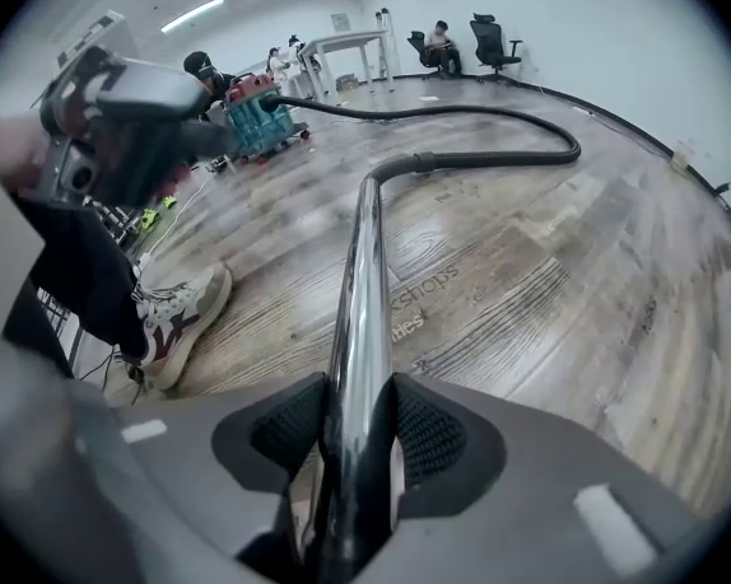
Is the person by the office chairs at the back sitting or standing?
Sitting
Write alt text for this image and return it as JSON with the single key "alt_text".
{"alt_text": "Wide-angle view from a gripper holding a metal vacuum tube in a white-walled room with a wood-look floor"}
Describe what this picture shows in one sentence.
A gripper holds a shiny metal tube joined to a dark hose and a teal and red canister machine on a wood-look floor, with a person's leg close by on the left and a few people and chairs in the background.
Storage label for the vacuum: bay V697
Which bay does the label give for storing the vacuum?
Bay V697
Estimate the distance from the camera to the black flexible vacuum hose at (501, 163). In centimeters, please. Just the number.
38.6
